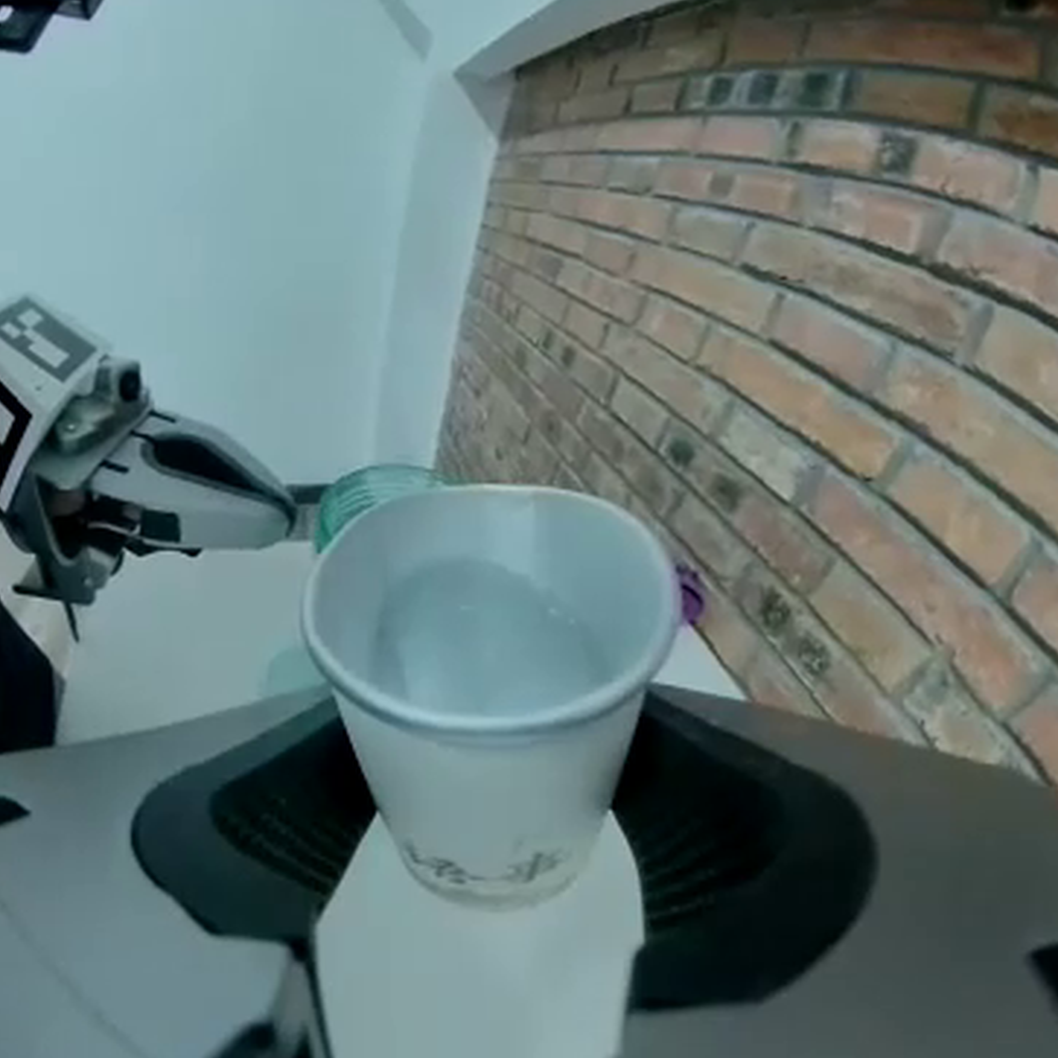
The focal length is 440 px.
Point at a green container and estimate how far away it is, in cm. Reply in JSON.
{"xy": [362, 488], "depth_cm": 15.8}
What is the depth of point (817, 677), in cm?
31.5
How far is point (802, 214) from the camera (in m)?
0.32
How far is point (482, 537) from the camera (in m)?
0.10
